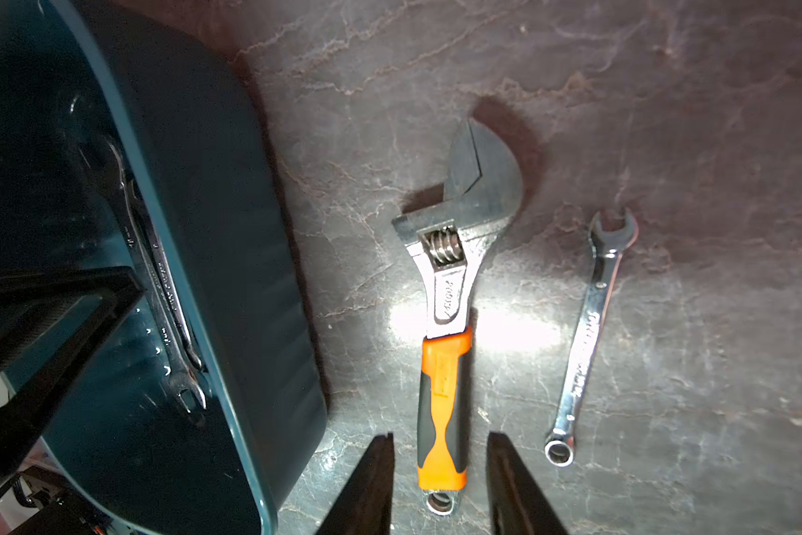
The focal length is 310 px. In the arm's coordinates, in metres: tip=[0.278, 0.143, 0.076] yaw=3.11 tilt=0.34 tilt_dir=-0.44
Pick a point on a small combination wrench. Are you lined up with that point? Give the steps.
Small combination wrench: pixel (588, 335)
Where the gripper would land: (480, 341)
Gap right in the image ≈ 0.047 m
Gap up in the image ≈ 0.011 m
Image right, in the arm's axes = (cos(yaw), sin(yaw)) = (cos(3.11), sin(3.11)) = (-1.000, 0.032)
Image up, in the arm's axes = (-sin(yaw), cos(yaw)) = (-0.032, -1.000)
Move = gap right × image right + gap up × image up = 0.047 × (-1.000, 0.032) + 0.011 × (-0.032, -1.000) = (-0.047, -0.009) m
Goal = tip + move = (0.278, 0.143) + (-0.047, -0.009) = (0.231, 0.134) m
Length of the move = √((-0.047)² + (-0.009)²) = 0.048 m
Lined up (within 0.02 m)? 0.048 ≥ 0.02, so no
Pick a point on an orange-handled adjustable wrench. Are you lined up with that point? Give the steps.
Orange-handled adjustable wrench: pixel (444, 311)
Where the gripper would land: (480, 341)
Gap right in the image ≈ -0.016 m
Gap up in the image ≈ 0.018 m
Image right, in the arm's axes = (cos(yaw), sin(yaw)) = (cos(3.11), sin(3.11)) = (-1.000, 0.032)
Image up, in the arm's axes = (-sin(yaw), cos(yaw)) = (-0.032, -1.000)
Move = gap right × image right + gap up × image up = -0.016 × (-1.000, 0.032) + 0.018 × (-0.032, -1.000) = (0.015, -0.019) m
Goal = tip + move = (0.278, 0.143) + (0.015, -0.019) = (0.293, 0.124) m
Length of the move = √(0.015² + (-0.019)²) = 0.024 m
Lined up (within 0.02 m)? 0.024 ≥ 0.02, so no
